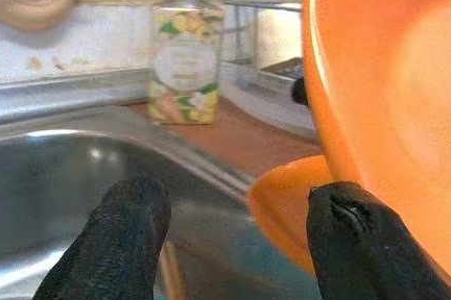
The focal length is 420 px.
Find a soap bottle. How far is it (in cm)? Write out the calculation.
Pixel: (187, 23)
Edge pixels: (151, 29), (221, 32)
Span in the image = sqrt((221 - 151)^2 + (32 - 29)^2) = 70 px
Physical span: about 7.1 cm
Distance = focal length * physical span / span in the image = 420 * 7.1 / 70 = 42.6 cm
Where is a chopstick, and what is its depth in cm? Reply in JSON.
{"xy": [172, 278], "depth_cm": 38.4}
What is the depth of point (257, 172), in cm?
37.3
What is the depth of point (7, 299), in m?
0.327
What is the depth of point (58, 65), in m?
0.476
